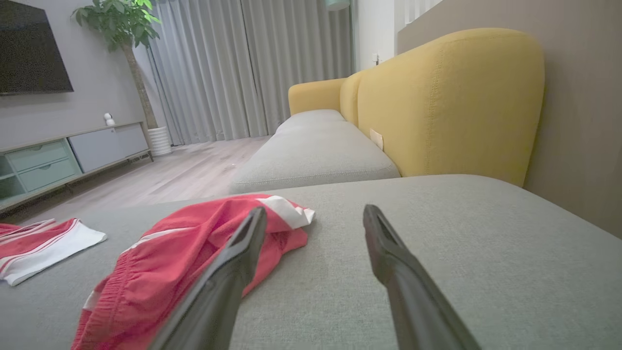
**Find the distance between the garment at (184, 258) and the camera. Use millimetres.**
231

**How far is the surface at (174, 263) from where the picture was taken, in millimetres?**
230

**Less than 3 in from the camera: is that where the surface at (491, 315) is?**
No

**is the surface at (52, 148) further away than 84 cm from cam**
Yes

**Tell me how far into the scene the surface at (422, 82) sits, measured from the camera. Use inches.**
24.2

